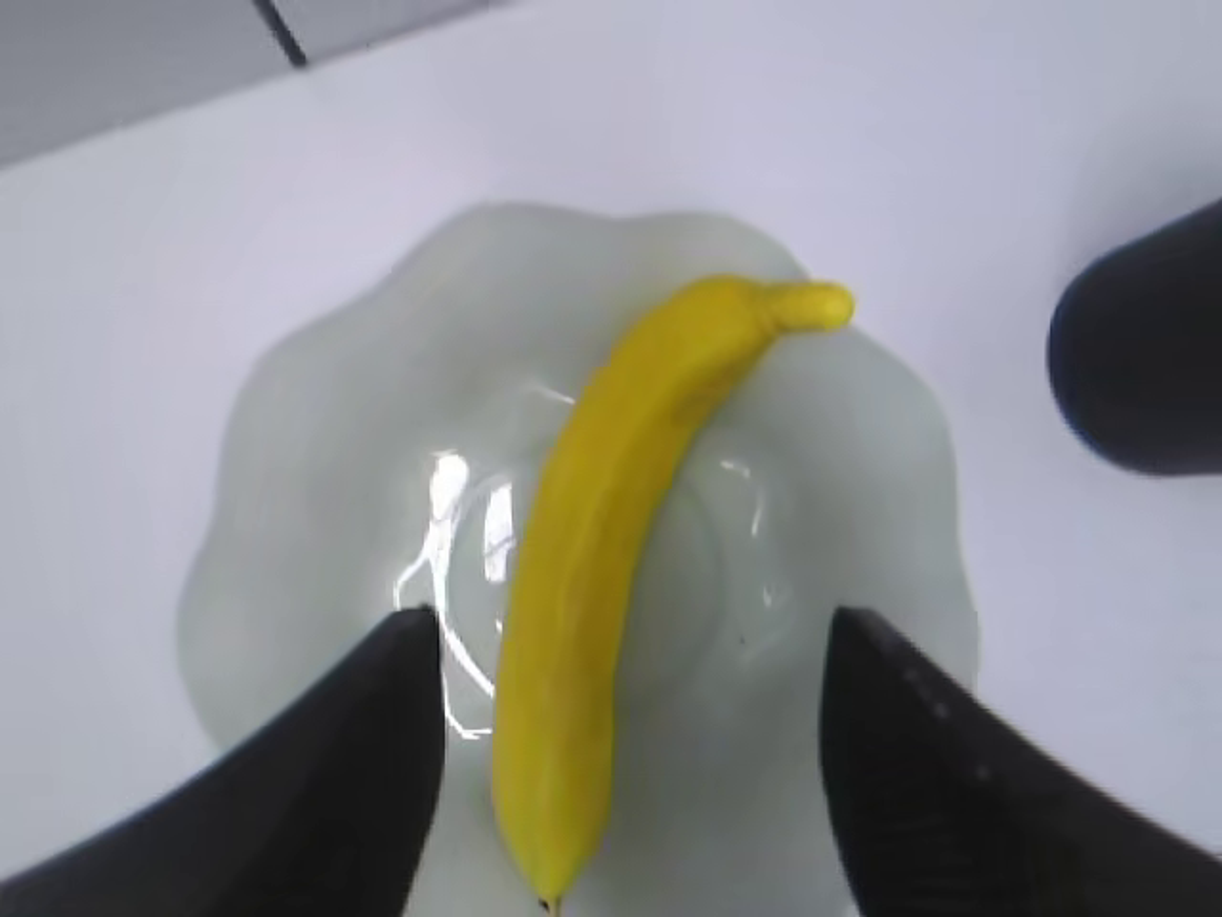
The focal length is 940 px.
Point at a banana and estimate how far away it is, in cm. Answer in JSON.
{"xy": [602, 572], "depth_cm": 28.5}
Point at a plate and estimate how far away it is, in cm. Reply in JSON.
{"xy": [323, 480], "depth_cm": 28.2}
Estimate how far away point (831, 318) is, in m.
0.253
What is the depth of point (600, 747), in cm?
28.7
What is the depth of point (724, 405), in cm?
30.5
